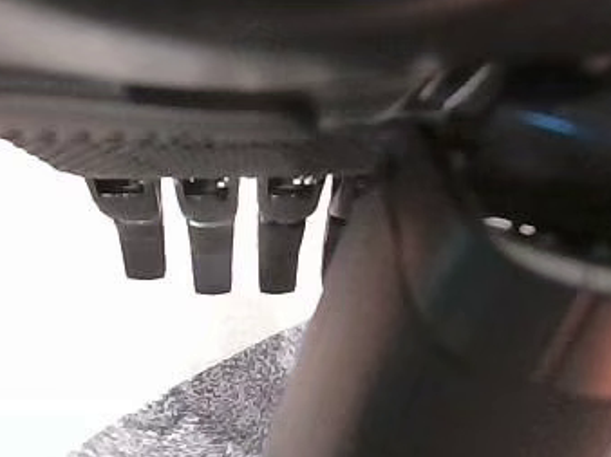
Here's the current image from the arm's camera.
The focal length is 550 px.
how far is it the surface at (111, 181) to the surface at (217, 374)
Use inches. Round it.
Approximately 17 in.

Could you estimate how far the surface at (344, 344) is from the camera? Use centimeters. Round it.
Approximately 6 cm.

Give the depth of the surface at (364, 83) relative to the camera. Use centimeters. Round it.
Approximately 6 cm.

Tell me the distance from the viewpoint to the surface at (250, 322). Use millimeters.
Approximately 567 mm.

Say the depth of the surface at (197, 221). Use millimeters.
Approximately 161 mm.

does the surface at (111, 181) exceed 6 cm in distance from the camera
Yes.

